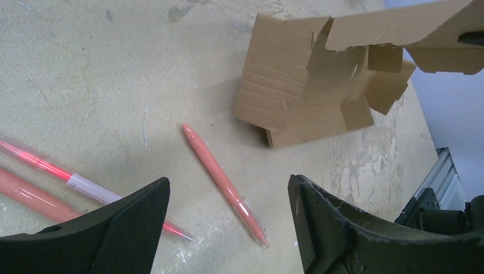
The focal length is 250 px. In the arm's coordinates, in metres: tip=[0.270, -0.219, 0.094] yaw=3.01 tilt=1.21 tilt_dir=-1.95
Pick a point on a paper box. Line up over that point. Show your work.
Paper box: pixel (350, 68)
Going straight down, the gripper lands at: (182, 189)
Error right in the image ~ 0.182 m
Error up in the image ~ 0.156 m
Image right, in the arm's axes = (cos(yaw), sin(yaw)) = (cos(3.01), sin(3.01)) = (-0.991, 0.131)
Image up, in the arm's axes = (-sin(yaw), cos(yaw)) = (-0.131, -0.991)
Move = error right * image right + error up * image up = 0.182 * (-0.991, 0.131) + 0.156 * (-0.131, -0.991) = (-0.201, -0.131) m
Goal = tip + move = (0.270, -0.219) + (-0.201, -0.131) = (0.069, -0.350) m
Distance to move = sqrt((-0.201)**2 + (-0.131)**2) = 0.240 m
Lined up to begin with (within 0.02 m)? 0.240 >= 0.02, so no
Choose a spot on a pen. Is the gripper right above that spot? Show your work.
Pen: pixel (237, 202)
Going straight down, the gripper lands at: (182, 189)
Error right in the image ~ 0.053 m
Error up in the image ~ -0.009 m
Image right, in the arm's axes = (cos(yaw), sin(yaw)) = (cos(3.01), sin(3.01)) = (-0.991, 0.131)
Image up, in the arm's axes = (-sin(yaw), cos(yaw)) = (-0.131, -0.991)
Move = error right * image right + error up * image up = 0.053 * (-0.991, 0.131) + (-0.009) * (-0.131, -0.991) = (-0.051, 0.016) m
Goal = tip + move = (0.270, -0.219) + (-0.051, 0.016) = (0.219, -0.203) m
Distance to move = sqrt((-0.051)**2 + 0.016**2) = 0.053 m
Lined up (within 0.02 m)? 0.053 >= 0.02, so no
